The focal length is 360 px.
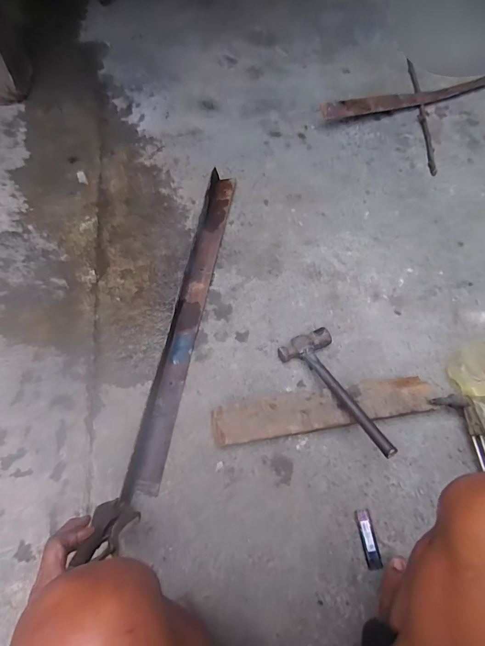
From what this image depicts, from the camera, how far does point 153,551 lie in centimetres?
56.8

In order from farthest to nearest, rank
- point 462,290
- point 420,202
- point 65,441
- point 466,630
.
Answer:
point 420,202 → point 462,290 → point 65,441 → point 466,630

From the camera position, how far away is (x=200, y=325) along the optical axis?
736 mm

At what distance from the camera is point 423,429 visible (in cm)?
66.5

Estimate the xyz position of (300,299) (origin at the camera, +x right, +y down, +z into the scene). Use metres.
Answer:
(0.123, -0.050, 0.772)

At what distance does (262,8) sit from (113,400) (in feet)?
4.760

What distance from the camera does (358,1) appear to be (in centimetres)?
130.4

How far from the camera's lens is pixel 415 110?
1.026 meters

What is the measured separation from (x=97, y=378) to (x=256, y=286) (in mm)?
372

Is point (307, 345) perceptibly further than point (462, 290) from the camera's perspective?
No

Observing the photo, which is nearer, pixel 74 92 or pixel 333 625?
pixel 333 625

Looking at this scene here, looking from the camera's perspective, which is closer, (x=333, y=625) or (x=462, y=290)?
(x=333, y=625)

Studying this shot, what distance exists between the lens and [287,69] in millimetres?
1092

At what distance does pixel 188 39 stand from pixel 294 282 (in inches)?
36.80

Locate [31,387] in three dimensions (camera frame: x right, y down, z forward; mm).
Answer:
(-390, 119, 668)

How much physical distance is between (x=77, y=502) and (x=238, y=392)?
1.054 feet

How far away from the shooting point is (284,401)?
634mm

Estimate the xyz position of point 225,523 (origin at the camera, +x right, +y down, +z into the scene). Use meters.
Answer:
(-0.027, 0.327, 0.589)

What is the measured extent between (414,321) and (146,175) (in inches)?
28.50

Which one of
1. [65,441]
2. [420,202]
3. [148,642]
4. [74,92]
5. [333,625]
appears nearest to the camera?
[148,642]

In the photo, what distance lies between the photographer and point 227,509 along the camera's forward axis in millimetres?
598

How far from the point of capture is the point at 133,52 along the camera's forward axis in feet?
3.617

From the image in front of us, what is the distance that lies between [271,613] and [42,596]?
425 mm
